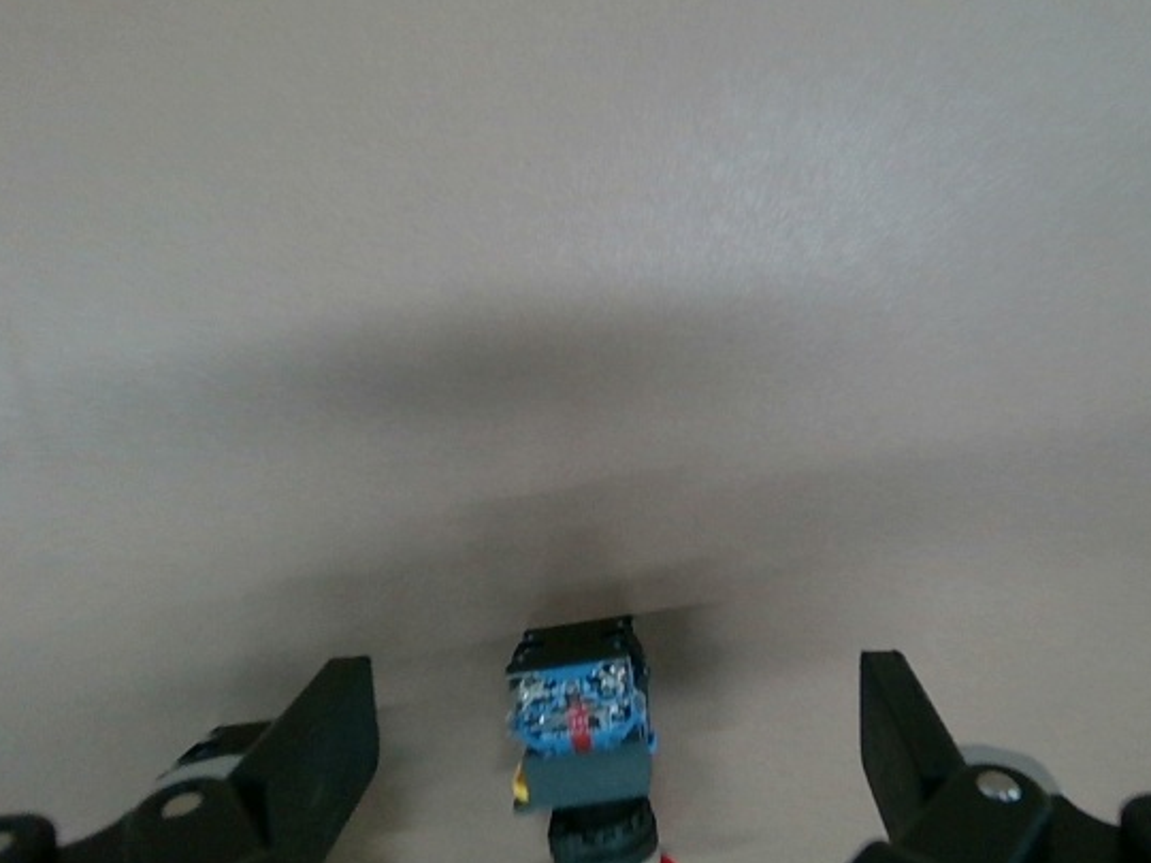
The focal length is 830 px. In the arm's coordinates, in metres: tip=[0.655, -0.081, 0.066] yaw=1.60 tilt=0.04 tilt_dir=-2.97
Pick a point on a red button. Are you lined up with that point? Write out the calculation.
Red button: pixel (582, 729)
Going straight down, the gripper lands at: (633, 554)
Error right in the image ~ -0.013 m
Error up in the image ~ -0.038 m
Image right, in the arm's axes = (cos(yaw), sin(yaw)) = (cos(1.60), sin(1.60)) = (-0.029, 1.000)
Image up, in the arm's axes = (-sin(yaw), cos(yaw)) = (-1.000, -0.029)
Move = error right * image right + error up * image up = -0.013 * (-0.029, 1.000) + (-0.038) * (-1.000, -0.029) = (0.038, -0.012) m
Goal = tip + move = (0.655, -0.081) + (0.038, -0.012) = (0.693, -0.093) m
Distance to move = sqrt(0.038**2 + (-0.012)**2) = 0.040 m
Lined up (within 0.02 m)? 0.040 >= 0.02, so no
